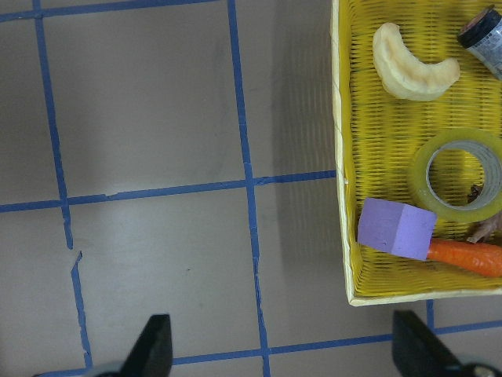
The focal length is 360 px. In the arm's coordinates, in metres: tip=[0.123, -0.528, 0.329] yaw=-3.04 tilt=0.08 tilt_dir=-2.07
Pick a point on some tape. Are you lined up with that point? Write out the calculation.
Tape: at (476, 141)
Going straight down, the gripper lands at: (253, 222)
Error right in the image ≈ 0.260 m
Error up in the image ≈ 0.095 m
Image right, in the arm's axes = (cos(yaw), sin(yaw)) = (cos(-3.04), sin(-3.04)) = (-0.995, -0.101)
Image up, in the arm's axes = (-sin(yaw), cos(yaw)) = (0.101, -0.995)
Move = error right × image right + error up × image up = 0.260 × (-0.995, -0.101) + 0.095 × (0.101, -0.995) = (-0.249, -0.121) m
Target = tip + move = (0.123, -0.528) + (-0.249, -0.121) = (-0.126, -0.649) m
Distance to move = √((-0.249)² + (-0.121)²) = 0.277 m
Lined up (within 0.02 m)? 0.277 ≥ 0.02, so no
